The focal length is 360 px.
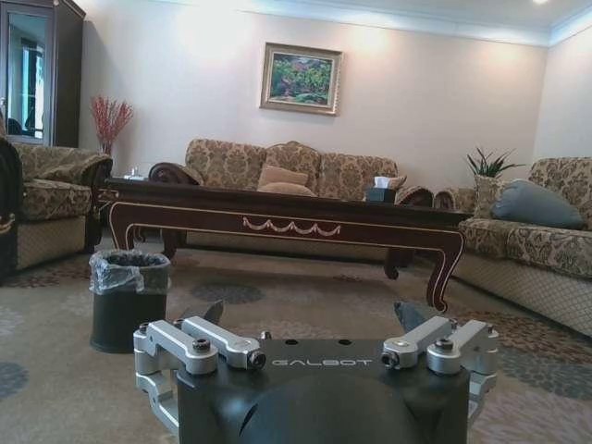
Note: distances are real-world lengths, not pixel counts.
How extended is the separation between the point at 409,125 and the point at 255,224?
2.78m

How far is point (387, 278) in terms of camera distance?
2468 millimetres

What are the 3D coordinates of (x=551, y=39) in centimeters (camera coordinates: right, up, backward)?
(277.9, 197.6, -383.2)

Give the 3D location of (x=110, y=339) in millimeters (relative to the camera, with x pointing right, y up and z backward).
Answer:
(-538, -342, -1072)

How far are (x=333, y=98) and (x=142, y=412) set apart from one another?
3517 mm

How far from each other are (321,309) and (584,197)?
186.1 centimetres

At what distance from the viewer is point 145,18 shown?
361.3cm

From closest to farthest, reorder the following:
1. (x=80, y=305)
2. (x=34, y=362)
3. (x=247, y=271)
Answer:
(x=34, y=362) < (x=80, y=305) < (x=247, y=271)

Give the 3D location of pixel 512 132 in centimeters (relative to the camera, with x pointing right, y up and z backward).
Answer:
(240.9, 99.7, -390.5)

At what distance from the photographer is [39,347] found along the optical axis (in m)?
1.07

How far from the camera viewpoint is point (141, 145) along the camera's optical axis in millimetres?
3720

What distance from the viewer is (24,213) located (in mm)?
1679

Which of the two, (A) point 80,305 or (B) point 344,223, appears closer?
(A) point 80,305

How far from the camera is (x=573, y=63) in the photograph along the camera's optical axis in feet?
11.56

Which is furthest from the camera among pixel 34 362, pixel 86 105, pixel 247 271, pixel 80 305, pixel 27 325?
pixel 86 105

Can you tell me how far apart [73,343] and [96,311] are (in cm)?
15.0

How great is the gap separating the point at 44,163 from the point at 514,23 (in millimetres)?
4530

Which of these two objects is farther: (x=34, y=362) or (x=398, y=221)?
(x=398, y=221)

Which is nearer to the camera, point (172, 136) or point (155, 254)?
point (155, 254)

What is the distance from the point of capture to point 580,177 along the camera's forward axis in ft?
7.62

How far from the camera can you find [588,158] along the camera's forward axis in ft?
7.61

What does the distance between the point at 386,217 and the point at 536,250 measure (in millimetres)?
767

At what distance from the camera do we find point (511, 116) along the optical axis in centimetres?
389.1
